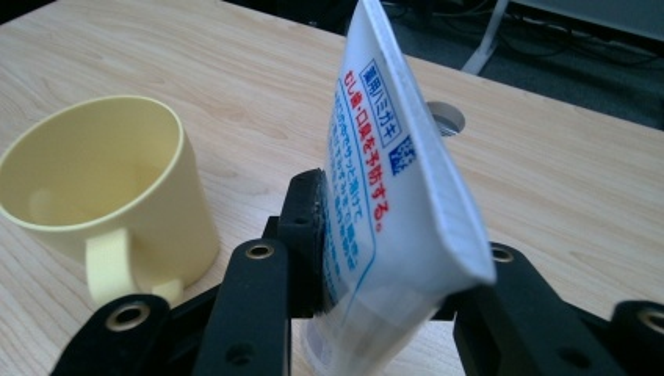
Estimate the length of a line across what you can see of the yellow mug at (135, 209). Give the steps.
Actual span ≈ 12.2 cm
Edge pixels: (44, 120), (202, 274)
Span in pixels = √((202 - 44)² + (274 - 120)²) = 221 px
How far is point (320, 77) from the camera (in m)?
0.36
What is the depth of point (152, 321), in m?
0.06
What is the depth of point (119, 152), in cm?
21.2
